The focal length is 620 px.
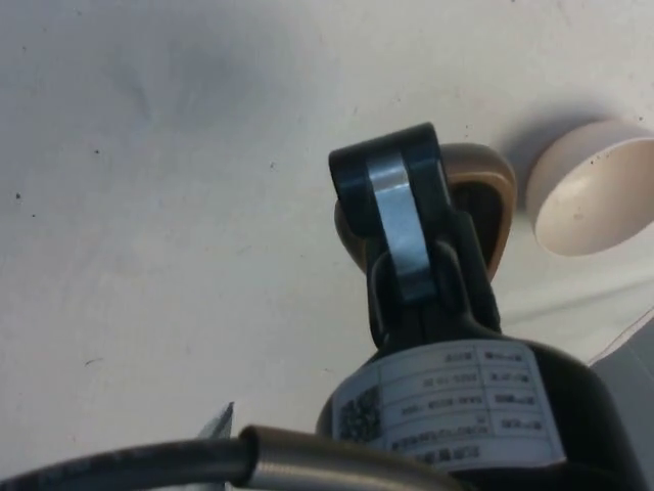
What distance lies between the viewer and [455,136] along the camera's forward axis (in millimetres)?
463

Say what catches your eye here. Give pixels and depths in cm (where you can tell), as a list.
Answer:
- cup [489,205]
- bowl [595,190]: 52.6 cm

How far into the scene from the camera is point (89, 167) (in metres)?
0.408

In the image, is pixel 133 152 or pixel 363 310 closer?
pixel 133 152

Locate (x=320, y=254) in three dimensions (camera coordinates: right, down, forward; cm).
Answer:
(-0.7, -0.2, 52.0)

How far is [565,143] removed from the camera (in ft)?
1.510

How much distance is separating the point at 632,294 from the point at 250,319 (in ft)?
1.382

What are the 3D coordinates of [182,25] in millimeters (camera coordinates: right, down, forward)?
(-83, -131, 356)

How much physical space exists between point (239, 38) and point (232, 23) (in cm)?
1.0

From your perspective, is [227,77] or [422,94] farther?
[422,94]

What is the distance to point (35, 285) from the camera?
0.470 m

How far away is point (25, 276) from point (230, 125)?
0.195 metres

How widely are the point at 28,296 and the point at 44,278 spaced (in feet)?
0.073

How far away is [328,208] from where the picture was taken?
484 millimetres

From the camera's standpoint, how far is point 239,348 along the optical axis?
0.586 metres

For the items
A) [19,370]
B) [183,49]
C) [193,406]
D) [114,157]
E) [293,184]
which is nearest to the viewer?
[183,49]

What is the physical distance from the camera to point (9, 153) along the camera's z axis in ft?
1.273

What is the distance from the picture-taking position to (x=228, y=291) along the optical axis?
0.525 meters
